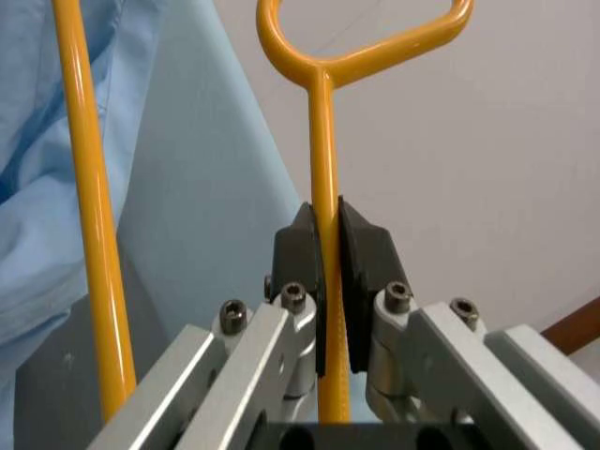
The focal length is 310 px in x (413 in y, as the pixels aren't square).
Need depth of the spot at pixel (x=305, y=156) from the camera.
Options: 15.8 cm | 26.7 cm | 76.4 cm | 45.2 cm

76.4 cm

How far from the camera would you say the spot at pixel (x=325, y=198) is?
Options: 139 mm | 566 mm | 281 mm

139 mm

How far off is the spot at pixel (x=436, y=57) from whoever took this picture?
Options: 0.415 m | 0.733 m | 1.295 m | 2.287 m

0.733 m

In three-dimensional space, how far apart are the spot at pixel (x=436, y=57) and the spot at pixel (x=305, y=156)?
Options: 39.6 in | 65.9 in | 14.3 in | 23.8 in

14.3 in

